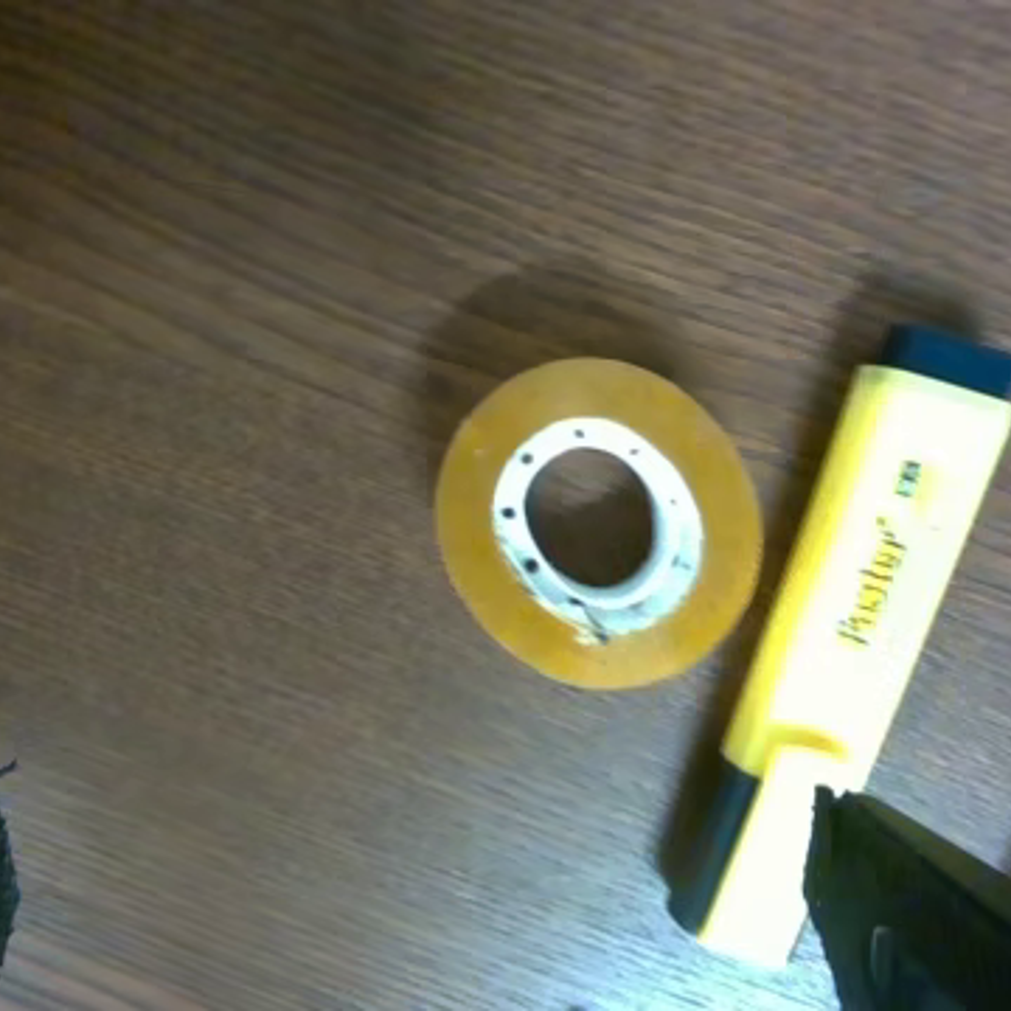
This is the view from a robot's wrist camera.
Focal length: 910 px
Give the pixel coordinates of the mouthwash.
The camera can't see the mouthwash from here.
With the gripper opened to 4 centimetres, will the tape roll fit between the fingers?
no
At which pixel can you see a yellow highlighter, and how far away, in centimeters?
(849, 633), 15.9 centimetres
